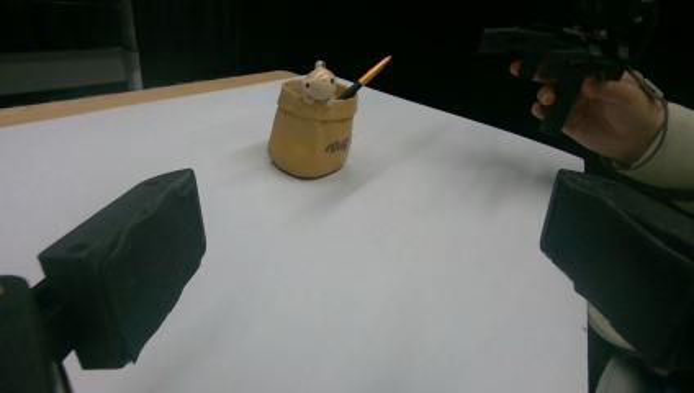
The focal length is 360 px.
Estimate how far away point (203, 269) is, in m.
0.229
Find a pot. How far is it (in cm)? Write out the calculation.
Position in the image: (315, 136)
Endpoints: (274, 123), (350, 141)
Apparent size = sqrt((350 - 274)**2 + (141 - 123)**2) = 78 px
True size ~ 7.6 cm
Distance = focal length * true size / apparent size = 360 * 7.6 / 78 = 35.1 cm
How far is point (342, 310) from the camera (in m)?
0.220
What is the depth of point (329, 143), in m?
0.335
